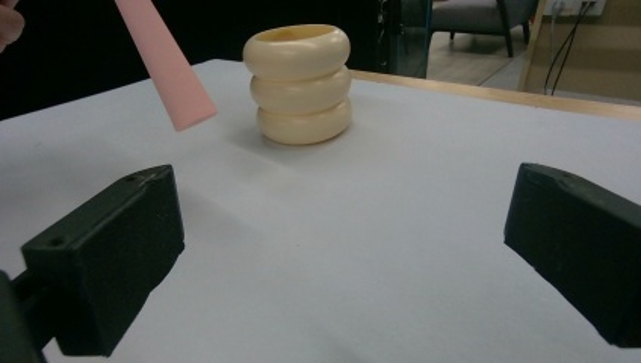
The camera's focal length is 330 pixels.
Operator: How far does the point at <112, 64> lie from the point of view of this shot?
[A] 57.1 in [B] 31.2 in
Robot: B
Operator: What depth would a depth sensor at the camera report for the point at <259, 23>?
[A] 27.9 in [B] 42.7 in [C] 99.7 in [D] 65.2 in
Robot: B
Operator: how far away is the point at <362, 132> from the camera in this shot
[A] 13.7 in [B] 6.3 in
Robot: A
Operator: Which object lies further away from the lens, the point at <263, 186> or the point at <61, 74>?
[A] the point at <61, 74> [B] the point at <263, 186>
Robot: A
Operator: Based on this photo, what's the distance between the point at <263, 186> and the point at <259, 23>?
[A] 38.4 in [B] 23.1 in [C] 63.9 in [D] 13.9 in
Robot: A
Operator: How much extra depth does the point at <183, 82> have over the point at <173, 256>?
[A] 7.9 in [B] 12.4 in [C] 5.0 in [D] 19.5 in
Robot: C
